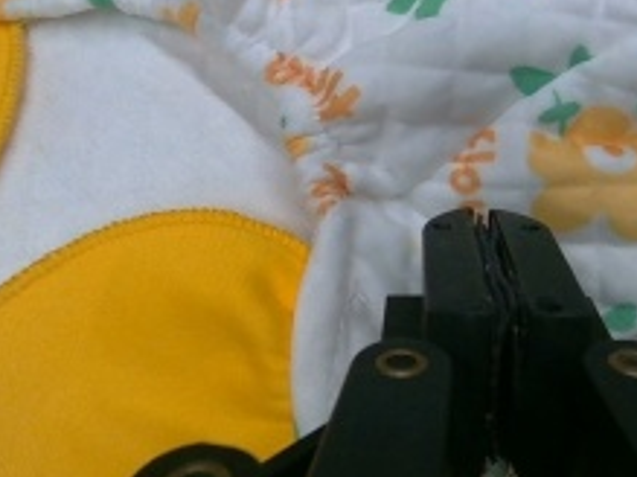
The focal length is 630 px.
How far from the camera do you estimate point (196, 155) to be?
11.0 cm

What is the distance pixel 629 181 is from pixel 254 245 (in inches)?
2.24

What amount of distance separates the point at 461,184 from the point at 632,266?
28 mm

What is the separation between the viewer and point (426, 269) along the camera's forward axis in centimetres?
8.0

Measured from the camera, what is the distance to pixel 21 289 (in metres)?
0.125

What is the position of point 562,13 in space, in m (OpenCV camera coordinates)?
(0.039, -0.037, 0.096)

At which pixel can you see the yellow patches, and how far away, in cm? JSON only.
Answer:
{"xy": [82, 385], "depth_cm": 11.7}

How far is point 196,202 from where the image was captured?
4.13 inches

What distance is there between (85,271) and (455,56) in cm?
7.5

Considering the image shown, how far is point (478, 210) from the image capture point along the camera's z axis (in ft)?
0.306

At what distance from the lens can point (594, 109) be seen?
9.4cm

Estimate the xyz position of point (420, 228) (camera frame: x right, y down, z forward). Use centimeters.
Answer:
(1.6, -0.2, 9.4)

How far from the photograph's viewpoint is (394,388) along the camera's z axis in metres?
0.065

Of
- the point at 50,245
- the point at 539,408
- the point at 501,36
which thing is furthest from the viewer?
the point at 50,245

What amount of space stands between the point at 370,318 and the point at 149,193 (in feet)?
0.141

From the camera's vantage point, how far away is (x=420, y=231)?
9.4 centimetres

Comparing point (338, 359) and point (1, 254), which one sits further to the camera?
point (1, 254)

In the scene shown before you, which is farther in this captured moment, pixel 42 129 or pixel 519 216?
pixel 42 129
